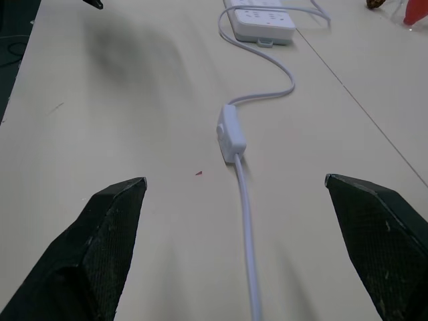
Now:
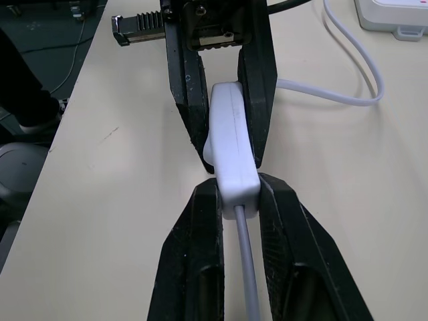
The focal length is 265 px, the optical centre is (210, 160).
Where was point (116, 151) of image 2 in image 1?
[63, 117]
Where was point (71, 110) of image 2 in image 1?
[17, 93]
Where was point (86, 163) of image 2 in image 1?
[39, 127]
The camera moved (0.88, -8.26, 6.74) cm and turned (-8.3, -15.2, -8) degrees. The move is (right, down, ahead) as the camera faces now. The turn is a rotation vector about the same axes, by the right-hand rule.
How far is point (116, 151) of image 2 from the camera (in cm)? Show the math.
Same point in image 1: (63, 117)
Lens distortion: small
With the camera's turn undone = (63, 117) rotated by (8.3, 15.2, 8) degrees = (150, 68)
Shift in y = 68 - 151 = -83 px
Pixels from centre = 68 - 160 = -92 px
Depth = (focal length * move down - pixels from centre * move ahead) / shift = (265 * (-8.26) - (-92) * 6.74) / (-83) = (-2188.9 - (-620.08)) / (-83) = -1568.82 / (-83) = 18.9 cm
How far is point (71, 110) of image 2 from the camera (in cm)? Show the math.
Same point in image 1: (17, 93)
Lens distortion: small
With the camera's turn undone = (17, 93) rotated by (8.3, 15.2, 8) degrees = (114, 43)
Shift in y = 43 - 110 = -67 px
Pixels from centre = 43 - 160 = -117 px
Depth = (focal length * move down - pixels from centre * move ahead) / shift = (265 * (-8.26) - (-117) * 6.74) / (-67) = (-2188.9 - (-788.58)) / (-67) = -1400.32 / (-67) = 20.9 cm
